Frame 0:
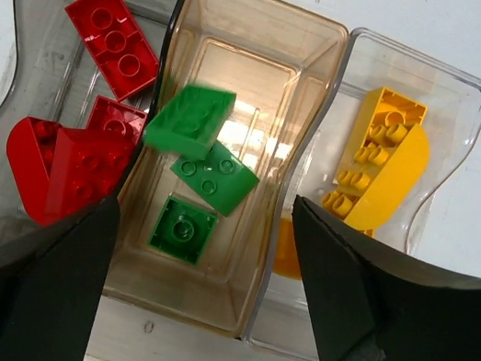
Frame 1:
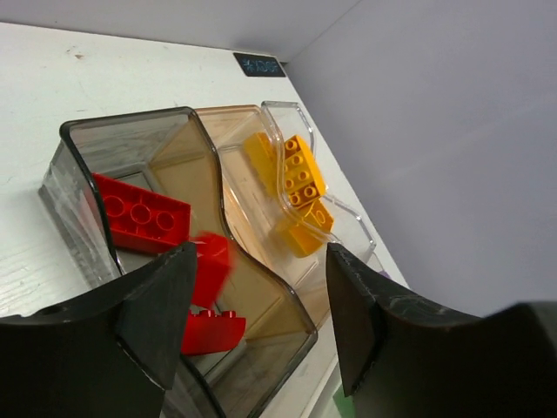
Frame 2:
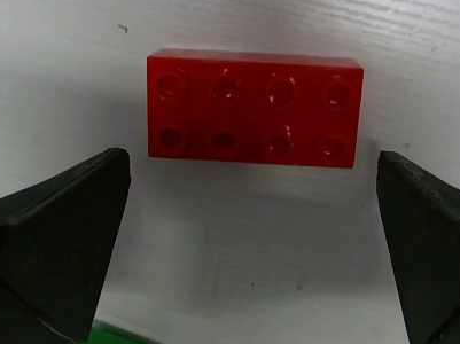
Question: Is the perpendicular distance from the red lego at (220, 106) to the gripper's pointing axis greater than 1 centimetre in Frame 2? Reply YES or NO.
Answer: YES.

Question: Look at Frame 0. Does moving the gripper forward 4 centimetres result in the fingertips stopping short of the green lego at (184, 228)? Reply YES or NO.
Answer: NO.

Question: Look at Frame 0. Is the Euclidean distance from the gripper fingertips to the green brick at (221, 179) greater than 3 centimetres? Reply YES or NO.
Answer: YES.

